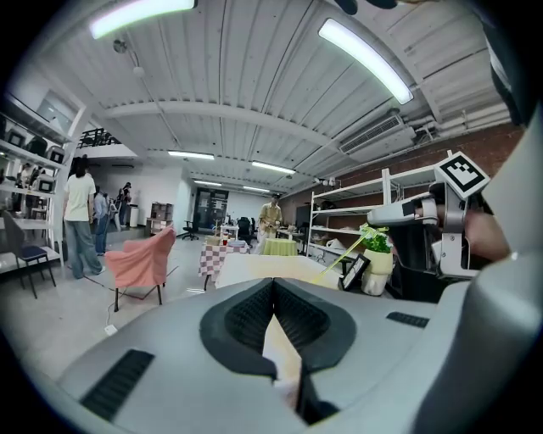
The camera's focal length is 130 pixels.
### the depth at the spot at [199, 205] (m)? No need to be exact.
4.95

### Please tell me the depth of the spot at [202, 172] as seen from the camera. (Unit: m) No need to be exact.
4.79

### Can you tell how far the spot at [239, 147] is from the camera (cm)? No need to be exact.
307

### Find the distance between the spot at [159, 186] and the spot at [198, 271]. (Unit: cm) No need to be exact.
428

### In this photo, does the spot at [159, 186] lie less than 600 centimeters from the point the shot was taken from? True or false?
True

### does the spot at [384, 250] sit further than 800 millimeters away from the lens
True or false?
False

